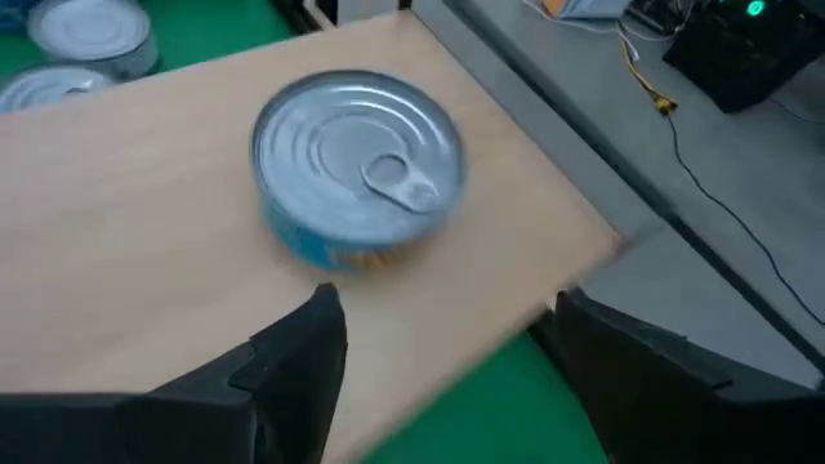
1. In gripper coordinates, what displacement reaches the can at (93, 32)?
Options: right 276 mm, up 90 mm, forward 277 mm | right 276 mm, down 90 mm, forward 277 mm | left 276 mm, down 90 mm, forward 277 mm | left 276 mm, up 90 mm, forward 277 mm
left 276 mm, up 90 mm, forward 277 mm
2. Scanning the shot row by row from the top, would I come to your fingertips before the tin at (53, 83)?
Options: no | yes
no
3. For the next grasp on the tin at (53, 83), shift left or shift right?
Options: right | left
left
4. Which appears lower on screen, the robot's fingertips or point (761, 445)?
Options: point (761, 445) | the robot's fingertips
point (761, 445)
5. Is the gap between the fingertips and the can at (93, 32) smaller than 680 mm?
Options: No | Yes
Yes
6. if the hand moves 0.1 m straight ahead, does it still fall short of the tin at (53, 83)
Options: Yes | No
Yes
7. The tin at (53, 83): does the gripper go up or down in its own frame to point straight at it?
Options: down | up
up
